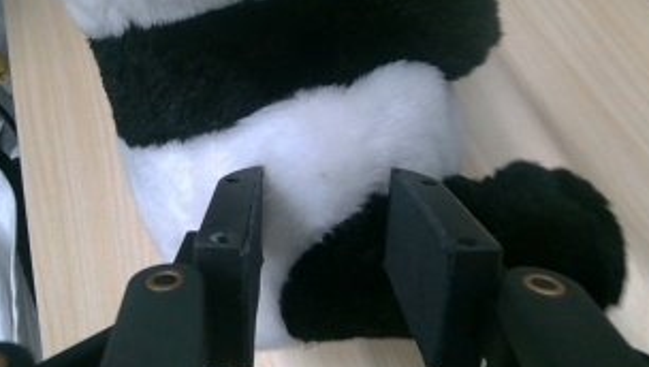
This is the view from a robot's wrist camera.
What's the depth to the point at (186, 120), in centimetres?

13.2 centimetres.

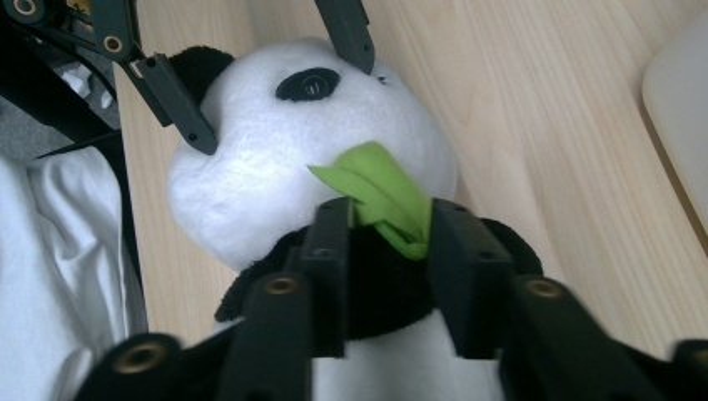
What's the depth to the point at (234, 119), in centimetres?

13.7 centimetres.

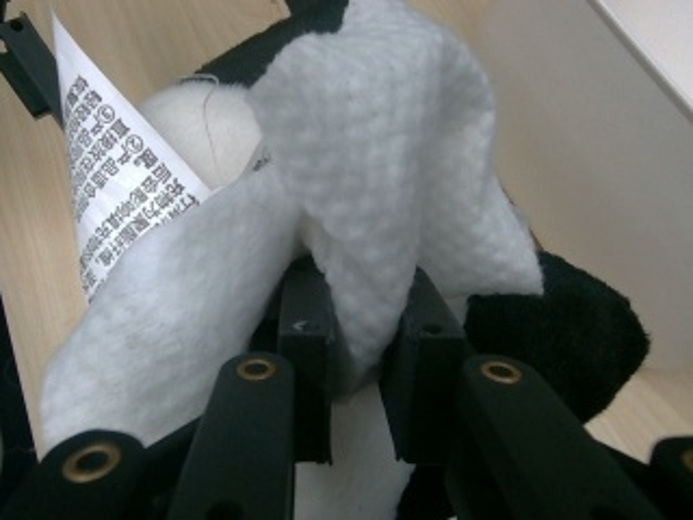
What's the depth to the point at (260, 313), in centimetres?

9.3 centimetres.

